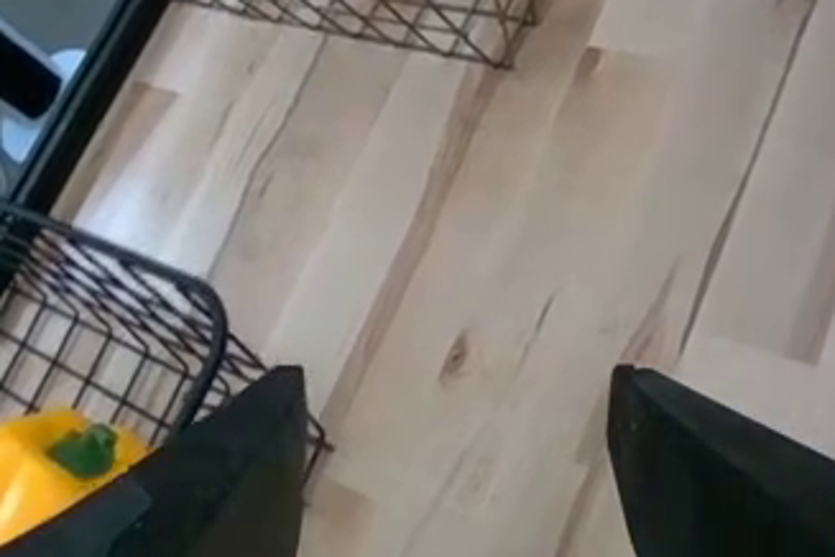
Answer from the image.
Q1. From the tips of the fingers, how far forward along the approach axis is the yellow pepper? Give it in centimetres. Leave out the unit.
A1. 19.1

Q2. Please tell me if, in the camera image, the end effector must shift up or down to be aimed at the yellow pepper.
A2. down

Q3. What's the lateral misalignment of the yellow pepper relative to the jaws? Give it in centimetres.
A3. left by 14.9

